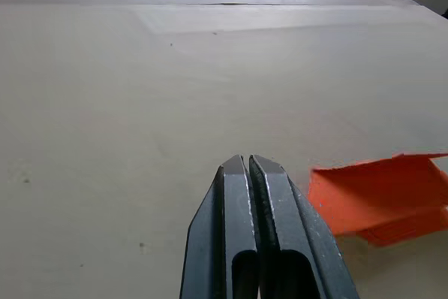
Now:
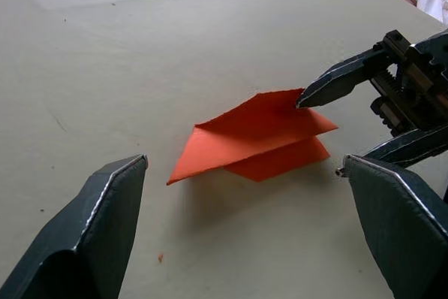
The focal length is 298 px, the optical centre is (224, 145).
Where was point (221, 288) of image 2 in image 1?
out of view
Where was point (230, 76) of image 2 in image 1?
[333, 116]
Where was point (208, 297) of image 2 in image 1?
out of view
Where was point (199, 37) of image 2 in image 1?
[298, 72]
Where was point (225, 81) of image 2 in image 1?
[328, 121]
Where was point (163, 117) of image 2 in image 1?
[265, 152]
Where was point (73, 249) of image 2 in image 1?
on the gripper
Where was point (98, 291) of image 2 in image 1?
on the gripper
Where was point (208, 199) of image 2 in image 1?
hidden
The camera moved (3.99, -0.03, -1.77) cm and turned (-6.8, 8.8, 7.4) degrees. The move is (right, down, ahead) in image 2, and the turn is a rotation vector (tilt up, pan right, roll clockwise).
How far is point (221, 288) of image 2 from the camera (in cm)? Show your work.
Same point in image 1: out of view, so can't triangulate
Estimated depth ≈ 14.9 cm
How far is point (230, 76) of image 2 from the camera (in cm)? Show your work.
Same point in image 1: (333, 116)
Lens distortion: small
Corrected for the turn = (333, 116) rotated by (6.8, -8.8, -7.4) degrees = (279, 71)
Disparity in x = 279 − 230 = 49 px
Pixels from centre = 279 − 224 = 55 px
Depth = (focal length × move right − pixels from centre × move ahead) ÷ disparity = (298 × 3.99 − 55 × (-1.77)) ÷ 49 = (1189.02 − (-97.35)) ÷ 49 = 1286.37 ÷ 49 = 26.3 cm
